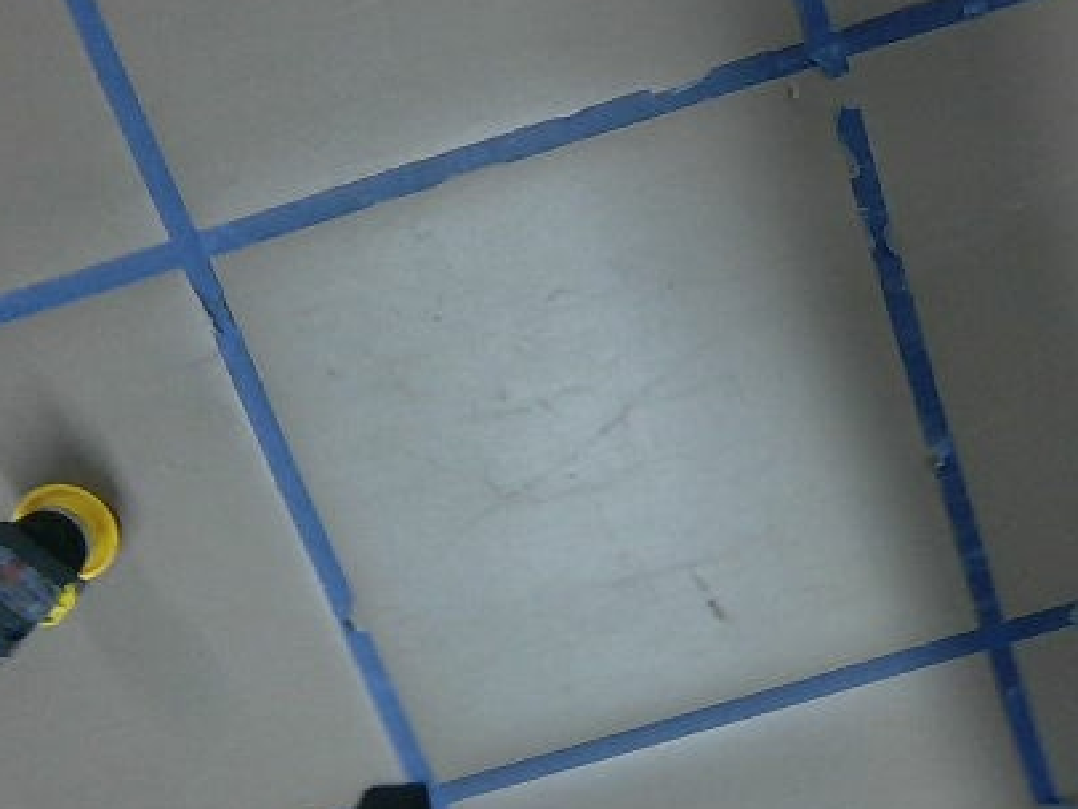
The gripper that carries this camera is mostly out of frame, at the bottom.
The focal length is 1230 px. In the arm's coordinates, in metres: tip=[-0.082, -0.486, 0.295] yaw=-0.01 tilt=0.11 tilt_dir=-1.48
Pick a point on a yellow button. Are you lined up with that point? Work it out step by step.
Yellow button: pixel (11, 570)
Going straight down, the gripper lands at: (733, 328)
Gap right in the image ≈ -0.245 m
Gap up in the image ≈ -0.065 m
Image right, in the arm's axes = (cos(yaw), sin(yaw)) = (cos(-0.01), sin(-0.01)) = (1.000, -0.010)
Image up, in the arm's axes = (-sin(yaw), cos(yaw)) = (0.010, 1.000)
Move = gap right × image right + gap up × image up = -0.245 × (1.000, -0.010) + (-0.065) × (0.010, 1.000) = (-0.246, -0.063) m
New position = tip + move = (-0.082, -0.486) + (-0.246, -0.063) = (-0.328, -0.549) m
Length of the move = √((-0.246)² + (-0.063)²) = 0.254 m
Lined up (within 0.02 m)? 0.254 ≥ 0.02, so no
